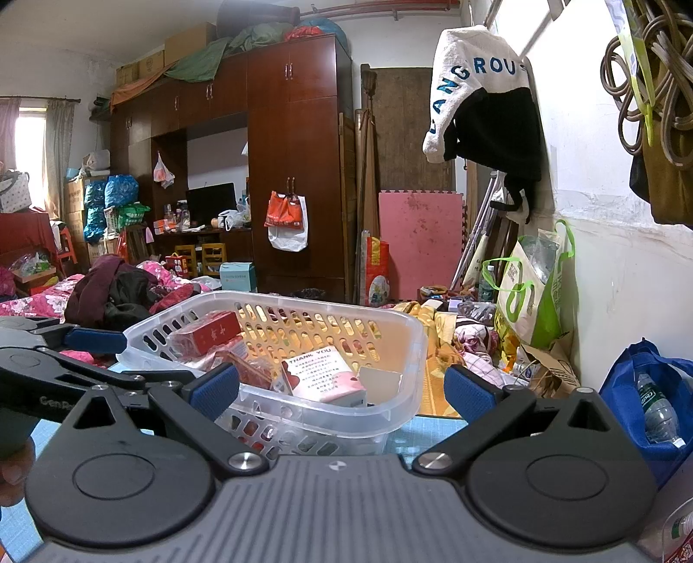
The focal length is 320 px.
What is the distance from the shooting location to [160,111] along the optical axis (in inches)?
96.51

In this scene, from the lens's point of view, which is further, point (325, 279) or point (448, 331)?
point (325, 279)

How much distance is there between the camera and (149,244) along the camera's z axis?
2768 millimetres

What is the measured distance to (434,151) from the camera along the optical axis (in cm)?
105.5

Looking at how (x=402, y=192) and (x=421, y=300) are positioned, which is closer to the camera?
(x=421, y=300)

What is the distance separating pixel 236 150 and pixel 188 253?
43.27 inches

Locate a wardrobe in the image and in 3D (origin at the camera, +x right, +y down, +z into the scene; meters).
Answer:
[295, 173], at (-0.371, -0.884, 2.353)

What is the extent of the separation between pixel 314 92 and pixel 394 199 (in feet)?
3.627

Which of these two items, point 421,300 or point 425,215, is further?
point 425,215

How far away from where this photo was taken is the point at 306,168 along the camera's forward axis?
232.1cm

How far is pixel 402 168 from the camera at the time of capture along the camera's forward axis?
2.631m

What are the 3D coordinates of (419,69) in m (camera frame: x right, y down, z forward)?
(0.674, -1.958, 2.343)

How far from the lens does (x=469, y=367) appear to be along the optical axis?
86.2 centimetres

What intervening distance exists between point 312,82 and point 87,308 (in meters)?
2.153

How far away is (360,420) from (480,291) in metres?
1.471

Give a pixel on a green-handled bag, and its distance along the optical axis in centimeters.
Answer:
(529,295), 79.5 centimeters

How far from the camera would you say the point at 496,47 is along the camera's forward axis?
930mm

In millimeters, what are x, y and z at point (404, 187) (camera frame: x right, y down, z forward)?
(524, -880, 2678)

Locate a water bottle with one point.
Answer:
(650, 399)

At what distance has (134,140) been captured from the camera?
260.7 cm
